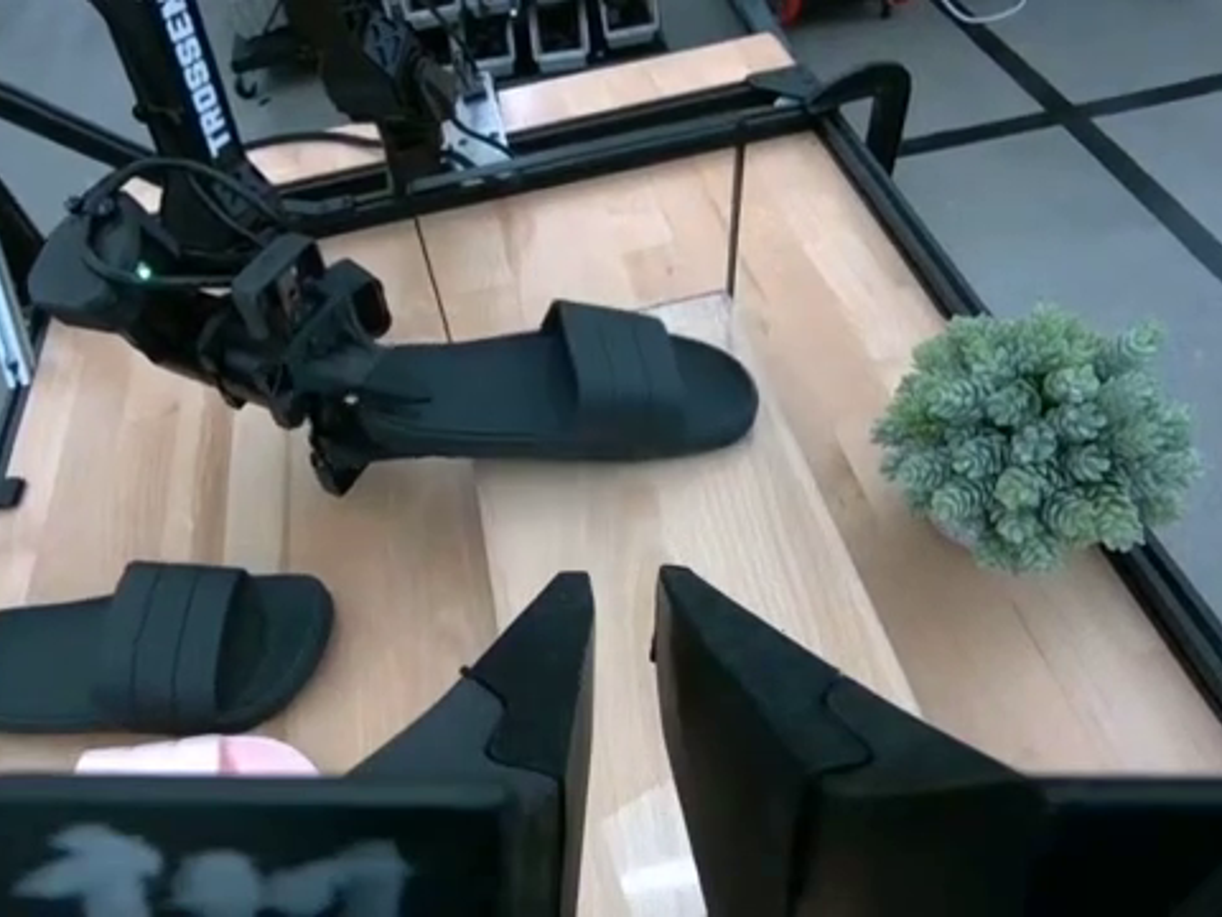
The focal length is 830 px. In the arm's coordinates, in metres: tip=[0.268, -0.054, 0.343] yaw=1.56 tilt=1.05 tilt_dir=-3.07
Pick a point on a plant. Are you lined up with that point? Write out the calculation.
Plant: pixel (1032, 434)
Spot straight below the gripper: below the picture
Gap right in the picture ≈ 0.186 m
Gap up in the picture ≈ 0.197 m
Picture right, in the arm's axes = (cos(yaw), sin(yaw)) = (cos(1.56), sin(1.56)) = (0.011, 1.000)
Picture up, in the arm's axes = (-sin(yaw), cos(yaw)) = (-1.000, 0.011)
Move = gap right × picture right + gap up × picture up = 0.186 × (0.011, 1.000) + 0.197 × (-1.000, 0.011) = (-0.195, 0.188) m
New position = tip + move = (0.268, -0.054) + (-0.195, 0.188) = (0.073, 0.134) m
Length of the move = √((-0.195)² + 0.188²) = 0.271 m
Lined up (within 0.02 m)? 0.271 ≥ 0.02, so no
